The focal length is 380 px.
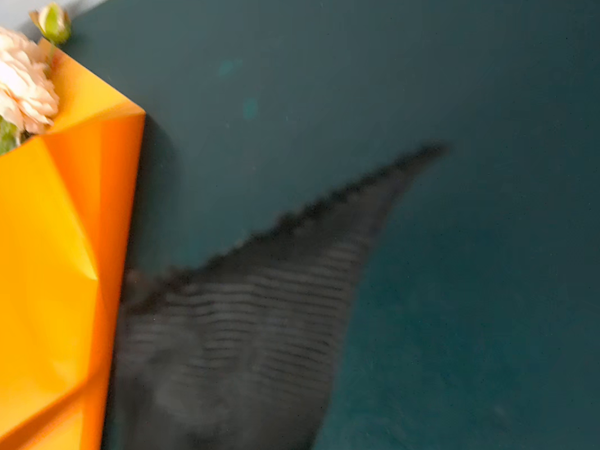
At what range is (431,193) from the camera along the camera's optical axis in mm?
235

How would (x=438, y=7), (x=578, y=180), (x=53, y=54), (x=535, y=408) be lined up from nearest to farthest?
1. (x=535, y=408)
2. (x=578, y=180)
3. (x=438, y=7)
4. (x=53, y=54)

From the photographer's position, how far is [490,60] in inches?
9.98

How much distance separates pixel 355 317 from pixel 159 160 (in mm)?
185

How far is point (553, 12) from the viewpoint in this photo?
0.254m

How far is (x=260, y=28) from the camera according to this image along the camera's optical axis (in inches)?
11.97

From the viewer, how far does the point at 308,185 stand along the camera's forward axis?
0.831ft

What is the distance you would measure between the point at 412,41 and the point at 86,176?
22.9 cm

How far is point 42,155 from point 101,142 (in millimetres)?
40

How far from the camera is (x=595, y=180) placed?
0.722 ft

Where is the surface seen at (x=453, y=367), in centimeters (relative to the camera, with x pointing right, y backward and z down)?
(7.5, -20.4, 6.9)

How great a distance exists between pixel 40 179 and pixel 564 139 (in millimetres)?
302

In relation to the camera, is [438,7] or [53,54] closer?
[438,7]

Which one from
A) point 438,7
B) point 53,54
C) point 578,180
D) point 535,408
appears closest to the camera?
point 535,408

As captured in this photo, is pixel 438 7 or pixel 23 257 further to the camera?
pixel 438 7

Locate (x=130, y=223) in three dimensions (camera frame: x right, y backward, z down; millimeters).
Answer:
(-132, -276, -1)

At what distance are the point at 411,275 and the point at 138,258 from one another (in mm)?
185

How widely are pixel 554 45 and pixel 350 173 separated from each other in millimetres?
126

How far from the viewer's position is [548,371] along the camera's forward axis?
0.644 feet

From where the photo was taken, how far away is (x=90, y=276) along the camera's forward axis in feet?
0.710

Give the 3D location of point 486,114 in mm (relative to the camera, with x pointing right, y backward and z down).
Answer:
(103, -243, -58)

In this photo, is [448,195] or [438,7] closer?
[448,195]

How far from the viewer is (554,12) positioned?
25.4 cm
